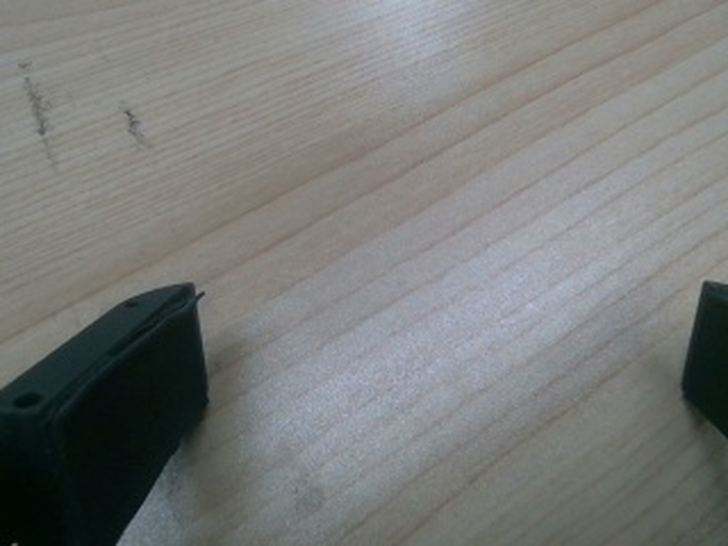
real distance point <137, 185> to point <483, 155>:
85 millimetres
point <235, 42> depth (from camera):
143 millimetres
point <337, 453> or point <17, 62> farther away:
Point <17, 62>
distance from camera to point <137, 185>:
122 millimetres
